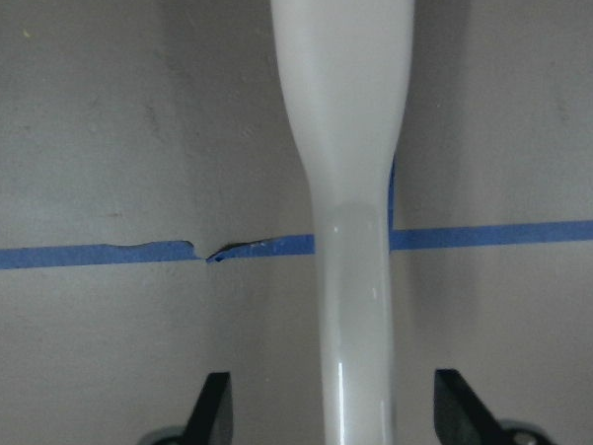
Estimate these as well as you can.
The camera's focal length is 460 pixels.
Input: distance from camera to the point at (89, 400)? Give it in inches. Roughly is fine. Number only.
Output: 9
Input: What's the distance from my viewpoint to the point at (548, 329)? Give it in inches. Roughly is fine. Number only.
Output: 9
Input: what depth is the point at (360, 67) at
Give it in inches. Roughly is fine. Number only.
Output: 5
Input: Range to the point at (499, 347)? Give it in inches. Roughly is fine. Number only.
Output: 9
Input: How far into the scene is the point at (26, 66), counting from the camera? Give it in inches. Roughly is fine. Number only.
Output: 7
